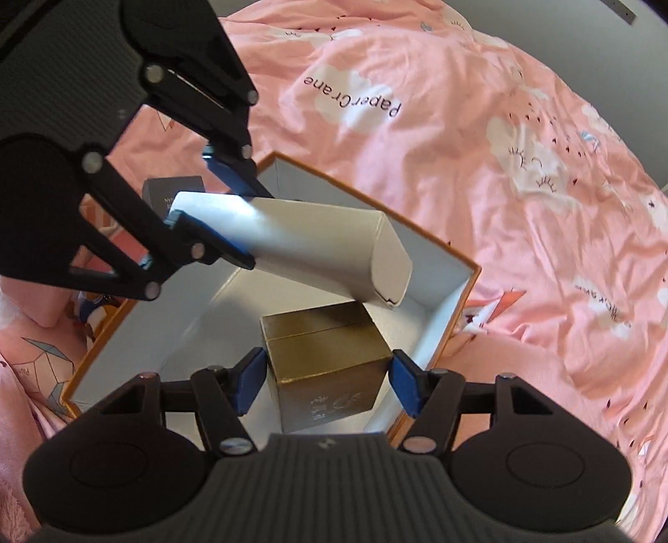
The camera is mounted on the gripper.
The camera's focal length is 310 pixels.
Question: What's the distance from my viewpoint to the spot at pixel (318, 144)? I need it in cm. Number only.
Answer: 42.2

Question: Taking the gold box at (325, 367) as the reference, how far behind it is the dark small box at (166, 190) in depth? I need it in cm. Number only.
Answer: 16.9

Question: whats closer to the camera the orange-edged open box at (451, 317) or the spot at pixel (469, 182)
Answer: orange-edged open box at (451, 317)

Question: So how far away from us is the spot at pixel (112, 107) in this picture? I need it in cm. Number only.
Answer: 7.4

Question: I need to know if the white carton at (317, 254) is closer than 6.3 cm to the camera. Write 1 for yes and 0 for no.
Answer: 0

